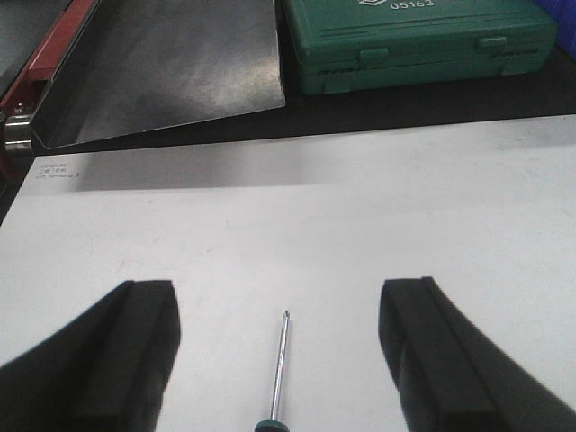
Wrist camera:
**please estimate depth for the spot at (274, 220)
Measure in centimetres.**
It's 51.3cm away.

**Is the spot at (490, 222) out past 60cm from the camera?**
No.

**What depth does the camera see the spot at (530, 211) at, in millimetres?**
That's 505mm.

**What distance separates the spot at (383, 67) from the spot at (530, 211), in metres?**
0.254m or so.

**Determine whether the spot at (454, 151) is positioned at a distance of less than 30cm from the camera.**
No.

